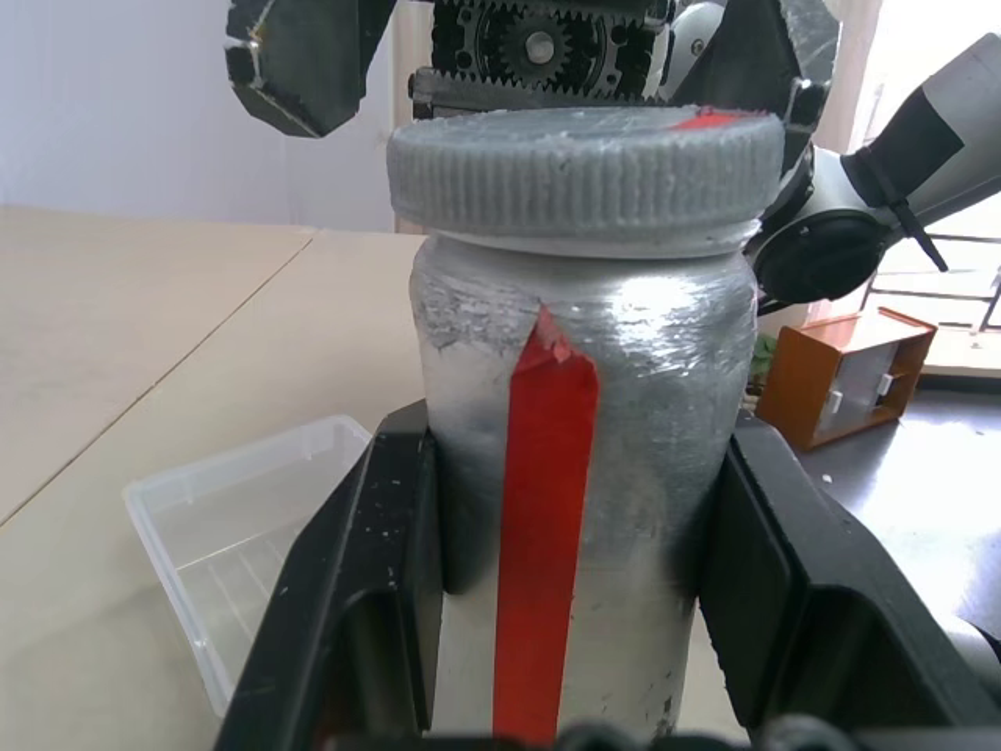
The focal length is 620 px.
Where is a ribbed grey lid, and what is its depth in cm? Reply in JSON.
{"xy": [634, 172], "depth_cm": 5.6}
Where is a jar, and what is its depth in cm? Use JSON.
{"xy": [602, 222], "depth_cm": 5.8}
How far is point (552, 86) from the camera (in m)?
0.13
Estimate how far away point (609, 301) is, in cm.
6.1
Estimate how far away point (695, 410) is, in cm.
6.7
